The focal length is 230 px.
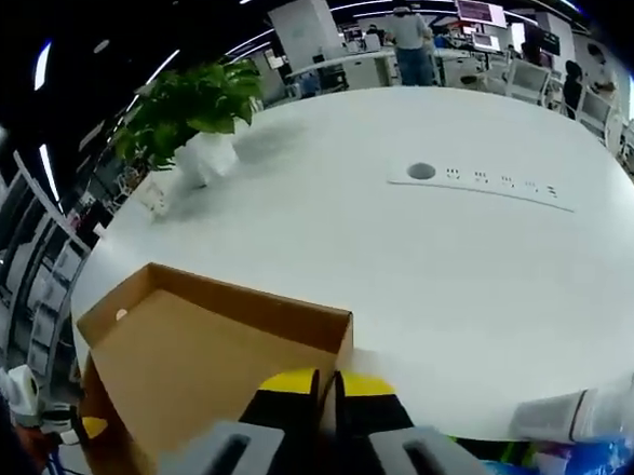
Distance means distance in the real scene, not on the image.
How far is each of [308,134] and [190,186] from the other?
35.1 centimetres

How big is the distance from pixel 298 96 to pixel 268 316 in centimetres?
395.5

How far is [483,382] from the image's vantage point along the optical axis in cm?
10.9

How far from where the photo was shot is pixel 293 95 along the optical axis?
10.939 ft

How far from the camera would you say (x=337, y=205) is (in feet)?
0.950

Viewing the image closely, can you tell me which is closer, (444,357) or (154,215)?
(444,357)

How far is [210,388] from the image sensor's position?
136mm

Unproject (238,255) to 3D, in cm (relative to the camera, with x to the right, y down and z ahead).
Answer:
(-10.4, 2.2, 28.8)

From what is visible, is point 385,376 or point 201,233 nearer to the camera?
point 385,376

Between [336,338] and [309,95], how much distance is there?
13.364ft

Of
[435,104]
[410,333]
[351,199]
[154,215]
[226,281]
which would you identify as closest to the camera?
[410,333]

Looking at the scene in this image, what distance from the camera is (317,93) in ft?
11.197

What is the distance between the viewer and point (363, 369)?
152 millimetres

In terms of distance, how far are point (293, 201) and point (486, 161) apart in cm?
30.6

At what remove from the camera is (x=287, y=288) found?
8.95 inches

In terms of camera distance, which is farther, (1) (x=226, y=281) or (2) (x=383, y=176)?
(2) (x=383, y=176)

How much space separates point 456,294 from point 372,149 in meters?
0.282

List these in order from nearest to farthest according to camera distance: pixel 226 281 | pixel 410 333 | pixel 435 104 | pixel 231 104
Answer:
pixel 410 333
pixel 226 281
pixel 231 104
pixel 435 104

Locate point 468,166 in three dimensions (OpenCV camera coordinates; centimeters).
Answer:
(21.6, -11.0, 26.8)

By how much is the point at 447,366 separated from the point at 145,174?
5722 millimetres

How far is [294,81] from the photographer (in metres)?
3.114

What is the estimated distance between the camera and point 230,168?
1.701 ft

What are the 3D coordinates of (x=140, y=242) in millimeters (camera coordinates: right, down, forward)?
(-466, -2, 473)
